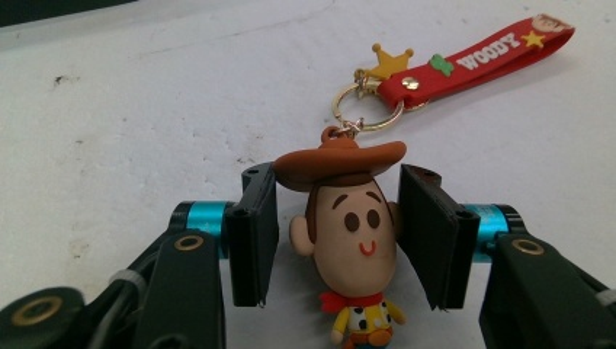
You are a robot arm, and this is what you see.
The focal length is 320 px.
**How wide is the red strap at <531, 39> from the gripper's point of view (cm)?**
Roughly 1.8 cm.

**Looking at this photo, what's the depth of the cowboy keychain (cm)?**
It's about 7.4 cm away.

